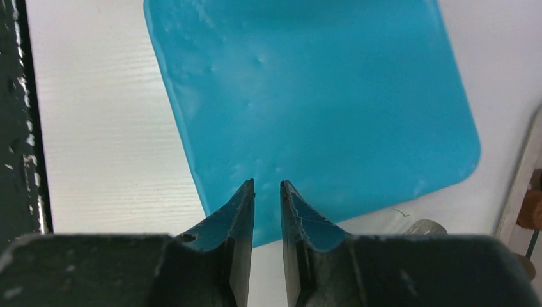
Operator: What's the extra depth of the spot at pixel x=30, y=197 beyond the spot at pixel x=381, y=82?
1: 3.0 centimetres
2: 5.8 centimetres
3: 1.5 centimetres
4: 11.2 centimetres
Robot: 2
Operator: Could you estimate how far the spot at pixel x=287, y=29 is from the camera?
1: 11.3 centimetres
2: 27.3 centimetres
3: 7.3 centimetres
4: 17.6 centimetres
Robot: 4
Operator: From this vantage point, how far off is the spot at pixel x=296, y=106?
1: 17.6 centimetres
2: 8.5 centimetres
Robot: 1
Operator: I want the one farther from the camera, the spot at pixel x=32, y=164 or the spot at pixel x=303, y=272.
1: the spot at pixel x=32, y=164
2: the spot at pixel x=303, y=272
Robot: 1
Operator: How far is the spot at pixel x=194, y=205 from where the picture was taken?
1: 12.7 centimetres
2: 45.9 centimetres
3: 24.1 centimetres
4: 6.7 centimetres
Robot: 3
